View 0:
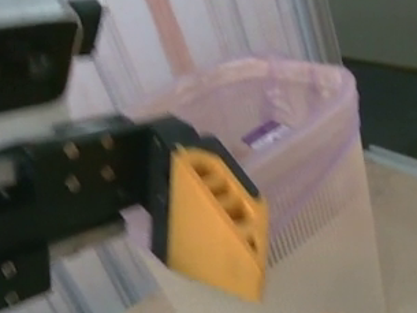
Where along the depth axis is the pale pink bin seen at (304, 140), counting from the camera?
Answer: about 17 inches
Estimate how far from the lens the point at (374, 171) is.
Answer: about 35 inches
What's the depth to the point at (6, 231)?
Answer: about 8 inches
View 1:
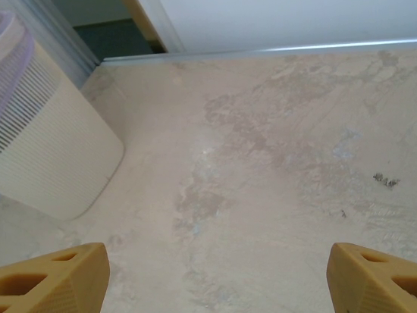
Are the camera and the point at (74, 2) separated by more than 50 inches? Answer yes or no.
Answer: yes
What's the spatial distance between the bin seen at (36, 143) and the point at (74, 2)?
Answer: about 120 inches
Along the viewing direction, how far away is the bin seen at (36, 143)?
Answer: about 18 inches
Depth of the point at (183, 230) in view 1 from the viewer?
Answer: about 19 inches
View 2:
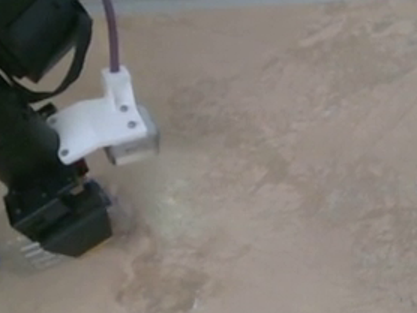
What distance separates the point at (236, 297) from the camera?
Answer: about 18 inches
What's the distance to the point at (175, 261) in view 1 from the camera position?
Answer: about 18 inches
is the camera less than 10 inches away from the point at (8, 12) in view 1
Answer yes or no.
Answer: no
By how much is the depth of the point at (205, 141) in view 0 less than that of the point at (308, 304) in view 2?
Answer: 8 inches
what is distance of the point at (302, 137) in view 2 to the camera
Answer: about 21 inches
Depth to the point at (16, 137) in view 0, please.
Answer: about 8 inches
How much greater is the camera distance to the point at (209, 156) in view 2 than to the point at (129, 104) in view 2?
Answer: about 4 inches
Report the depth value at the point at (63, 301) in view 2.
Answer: about 20 inches
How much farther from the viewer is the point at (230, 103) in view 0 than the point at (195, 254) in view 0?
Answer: about 17 inches
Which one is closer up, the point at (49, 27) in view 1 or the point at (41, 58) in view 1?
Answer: the point at (41, 58) in view 1
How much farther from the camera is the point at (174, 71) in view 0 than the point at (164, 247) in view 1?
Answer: 14 inches
